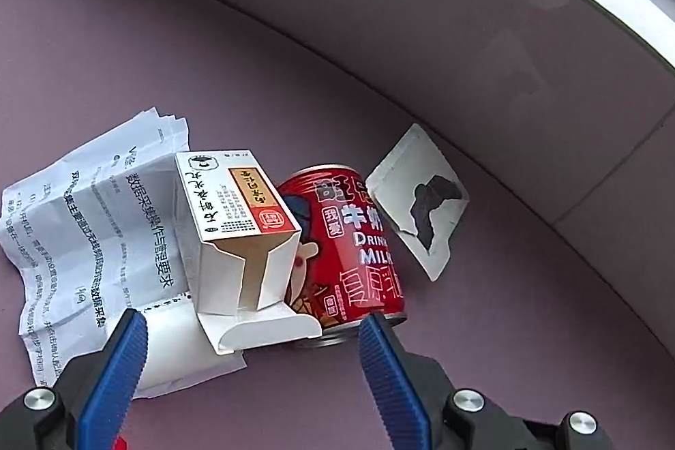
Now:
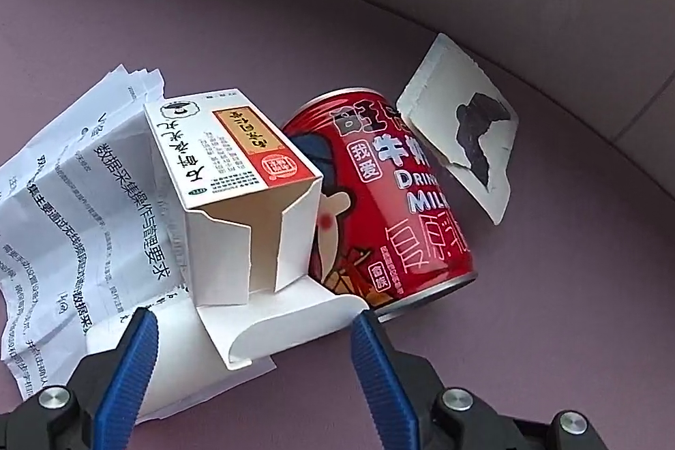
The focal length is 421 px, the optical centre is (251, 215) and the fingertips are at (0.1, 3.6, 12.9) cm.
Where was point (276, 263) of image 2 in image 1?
[260, 289]
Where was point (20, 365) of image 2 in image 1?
[34, 341]
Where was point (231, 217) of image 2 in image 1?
[232, 250]
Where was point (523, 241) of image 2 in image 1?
[454, 295]
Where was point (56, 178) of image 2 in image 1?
[91, 194]
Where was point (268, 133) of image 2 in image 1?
[267, 192]
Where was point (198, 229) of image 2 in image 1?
[208, 256]
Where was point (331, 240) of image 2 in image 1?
[300, 275]
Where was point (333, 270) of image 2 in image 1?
[299, 297]
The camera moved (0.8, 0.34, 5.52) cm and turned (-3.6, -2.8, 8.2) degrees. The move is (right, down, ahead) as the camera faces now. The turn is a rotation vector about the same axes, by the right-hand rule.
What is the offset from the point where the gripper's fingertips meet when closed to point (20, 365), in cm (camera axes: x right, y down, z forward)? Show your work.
Same point in image 1: (34, 341)
Lens distortion: too large to triangulate
Depth by eye ~ 19.1 cm
Right of the camera ~ -12.4 cm
Down from the camera ~ 8.1 cm
From the fingertips = (right, down, depth) - fingertips = (-12.4, 8.1, 19.1) - (0.1, 3.6, 12.9) = (-12.5, 4.5, 6.2) cm
Between the fingers? no
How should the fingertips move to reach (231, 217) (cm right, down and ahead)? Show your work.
Same point in image 1: (232, 250)
Lens distortion: small
Without the rotation = (232, 250) rotated by (3.6, 2.8, -8.2) degrees = (256, 224)
Shift in x = 256 - 231 = 25 px
Pixels from centre = 256 - 251 = 5 px
Depth = (focal length * move right - pixels from centre * move ahead) / shift = (421 * 0.8 - 5 * 5.52) / 25 = (336.8 - 27.6) / 25 = 309.2 / 25 = 12.4 cm
Right of the camera = (x - centre x) * depth / focal length = (231 - 251) * 12.4 / 421 = -0.6 cm
Down from the camera = (y - centre y) * depth / focal length = (217 - 215) * 12.4 / 421 = 0.1 cm
From the fingertips = (right, down, depth) - fingertips = (-0.6, 0.1, 12.4) - (0.1, 3.6, 12.9) = (-0.7, -3.5, -0.5) cm
Between the fingers? no
